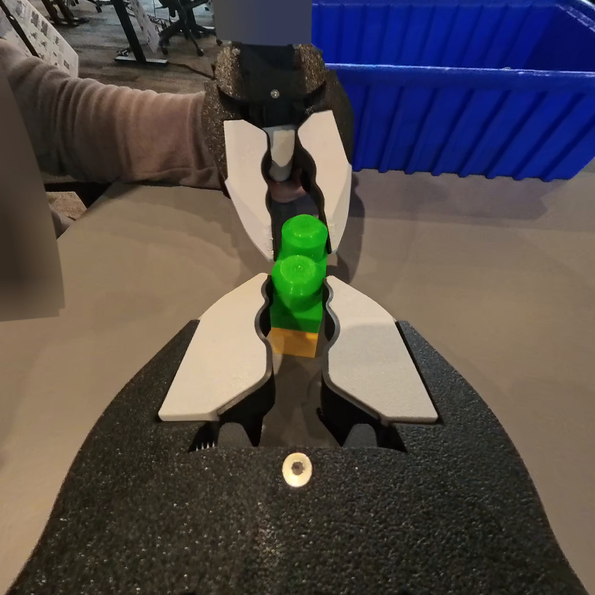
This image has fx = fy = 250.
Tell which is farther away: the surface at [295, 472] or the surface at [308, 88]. the surface at [308, 88]
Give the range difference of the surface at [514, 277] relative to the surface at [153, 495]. about 17.9 cm
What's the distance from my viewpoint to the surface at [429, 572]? about 3.7 cm
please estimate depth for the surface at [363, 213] about 27.0 cm
